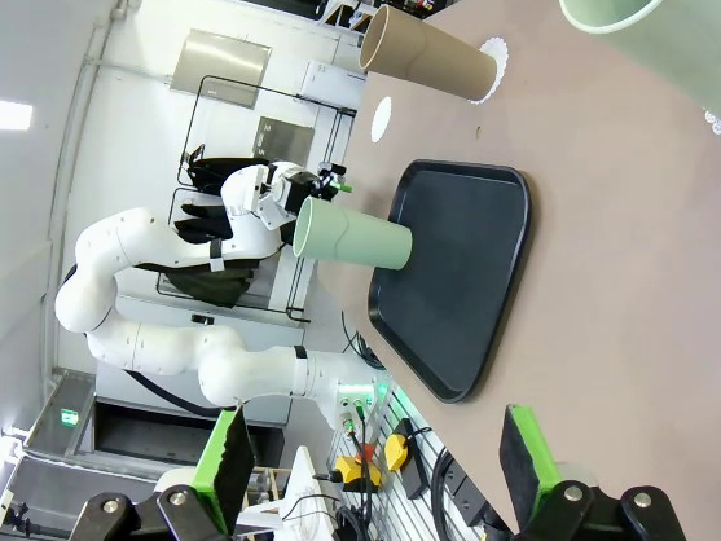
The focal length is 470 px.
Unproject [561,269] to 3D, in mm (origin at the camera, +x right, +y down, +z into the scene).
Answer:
(178, -2, 390)

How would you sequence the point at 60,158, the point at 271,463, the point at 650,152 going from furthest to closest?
the point at 271,463, the point at 60,158, the point at 650,152

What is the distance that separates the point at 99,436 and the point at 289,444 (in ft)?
7.818

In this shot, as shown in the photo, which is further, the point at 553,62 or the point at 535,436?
the point at 553,62

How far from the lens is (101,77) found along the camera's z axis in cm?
358.4

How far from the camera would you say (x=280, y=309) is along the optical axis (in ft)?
14.749

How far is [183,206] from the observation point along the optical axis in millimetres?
3857

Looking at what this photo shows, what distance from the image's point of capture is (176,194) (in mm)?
3946

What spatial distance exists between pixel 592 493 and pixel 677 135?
310 millimetres

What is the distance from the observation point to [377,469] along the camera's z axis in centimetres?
94.2

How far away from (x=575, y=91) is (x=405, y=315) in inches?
14.95

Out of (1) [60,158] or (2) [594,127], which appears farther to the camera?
(1) [60,158]

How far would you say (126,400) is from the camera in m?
3.992

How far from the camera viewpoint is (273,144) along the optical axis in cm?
415.2

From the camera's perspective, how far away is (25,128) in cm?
254.1

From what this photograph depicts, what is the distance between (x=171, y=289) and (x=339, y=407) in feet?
11.597

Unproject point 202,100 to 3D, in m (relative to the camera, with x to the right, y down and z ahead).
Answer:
(-1.421, -1.545, 3.891)

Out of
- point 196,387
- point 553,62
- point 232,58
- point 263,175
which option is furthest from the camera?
point 196,387

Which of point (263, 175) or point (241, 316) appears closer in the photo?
point (263, 175)

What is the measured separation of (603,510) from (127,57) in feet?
15.094

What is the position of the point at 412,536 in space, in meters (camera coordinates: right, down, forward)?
(0.096, 0.492, 0.769)

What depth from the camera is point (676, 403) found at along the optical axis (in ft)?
0.830

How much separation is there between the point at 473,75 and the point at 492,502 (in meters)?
0.479
